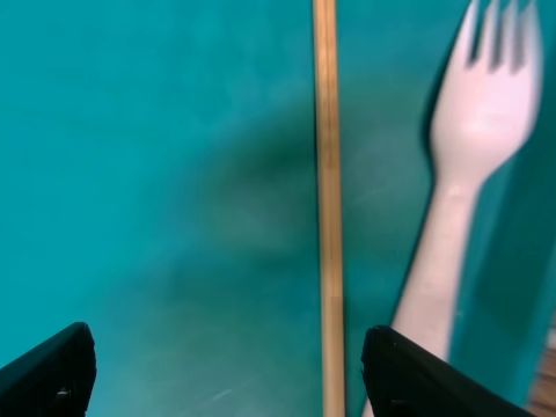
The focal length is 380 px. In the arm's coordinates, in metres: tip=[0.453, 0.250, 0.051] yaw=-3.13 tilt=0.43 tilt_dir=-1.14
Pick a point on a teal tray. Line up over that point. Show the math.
Teal tray: at (35, 138)
Where the gripper would land: (251, 294)
Gap right in the image ≈ -0.094 m
Gap up in the image ≈ 0.060 m
Image right, in the arm's axes = (cos(yaw), sin(yaw)) = (cos(-3.13), sin(-3.13)) = (-1.000, -0.012)
Image up, in the arm's axes = (-sin(yaw), cos(yaw)) = (0.012, -1.000)
Move = gap right * image right + gap up * image up = -0.094 * (-1.000, -0.012) + 0.060 * (0.012, -1.000) = (0.095, -0.059) m
Target = tip + move = (0.453, 0.250) + (0.095, -0.059) = (0.548, 0.191) m
Length of the move = sqrt(0.095^2 + (-0.059)^2) = 0.112 m
Lined up before moving (within 0.02 m)? 0.112 >= 0.02, so no
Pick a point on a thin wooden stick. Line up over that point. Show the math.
Thin wooden stick: at (326, 174)
Where the gripper would land: (251, 294)
Gap right in the image ≈ 0.027 m
Gap up in the image ≈ 0.045 m
Image right, in the arm's axes = (cos(yaw), sin(yaw)) = (cos(-3.13), sin(-3.13)) = (-1.000, -0.012)
Image up, in the arm's axes = (-sin(yaw), cos(yaw)) = (0.012, -1.000)
Move = gap right * image right + gap up * image up = 0.027 * (-1.000, -0.012) + 0.045 * (0.012, -1.000) = (-0.026, -0.045) m
Target = tip + move = (0.453, 0.250) + (-0.026, -0.045) = (0.427, 0.205) m
Length of the move = sqrt((-0.026)^2 + (-0.045)^2) = 0.052 m
Lined up before moving (within 0.02 m)? 0.052 >= 0.02, so no
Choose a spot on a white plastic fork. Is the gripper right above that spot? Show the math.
White plastic fork: at (463, 151)
Where the gripper would land: (251, 294)
Gap right in the image ≈ 0.067 m
Gap up in the image ≈ 0.052 m
Image right, in the arm's axes = (cos(yaw), sin(yaw)) = (cos(-3.13), sin(-3.13)) = (-1.000, -0.012)
Image up, in the arm's axes = (-sin(yaw), cos(yaw)) = (0.012, -1.000)
Move = gap right * image right + gap up * image up = 0.067 * (-1.000, -0.012) + 0.052 * (0.012, -1.000) = (-0.066, -0.053) m
Target = tip + move = (0.453, 0.250) + (-0.066, -0.053) = (0.387, 0.197) m
Length of the move = sqrt((-0.066)^2 + (-0.053)^2) = 0.085 m
Lined up (within 0.02 m)? 0.085 >= 0.02, so no
